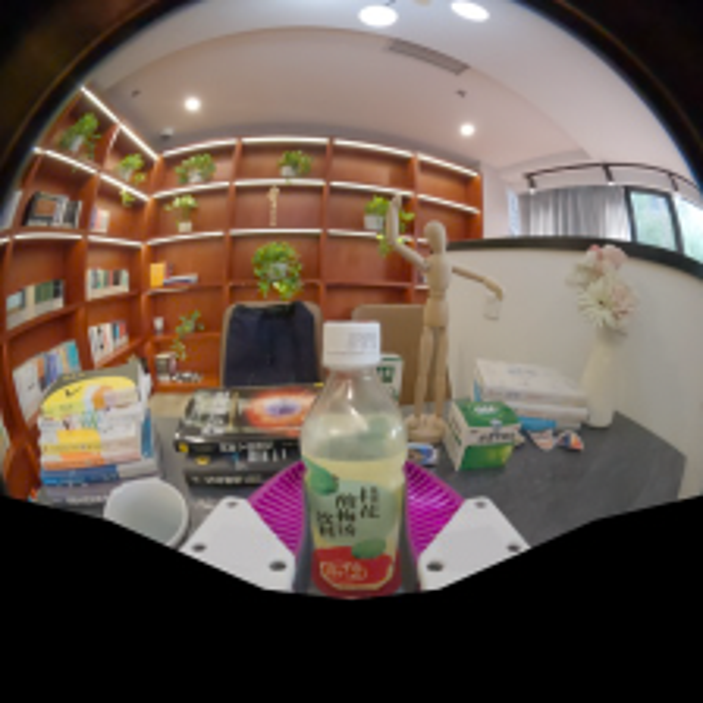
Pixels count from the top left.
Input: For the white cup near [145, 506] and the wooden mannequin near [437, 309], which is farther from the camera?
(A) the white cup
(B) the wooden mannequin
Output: (B) the wooden mannequin
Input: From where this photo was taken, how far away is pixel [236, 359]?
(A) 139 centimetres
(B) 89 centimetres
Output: (B) 89 centimetres
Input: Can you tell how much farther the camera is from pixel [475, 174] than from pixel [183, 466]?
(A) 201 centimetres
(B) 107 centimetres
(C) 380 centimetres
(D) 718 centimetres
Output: (A) 201 centimetres
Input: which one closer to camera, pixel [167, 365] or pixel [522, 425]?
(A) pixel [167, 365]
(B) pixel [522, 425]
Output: (B) pixel [522, 425]
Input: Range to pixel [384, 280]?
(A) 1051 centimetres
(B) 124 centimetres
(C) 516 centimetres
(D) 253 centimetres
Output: (D) 253 centimetres
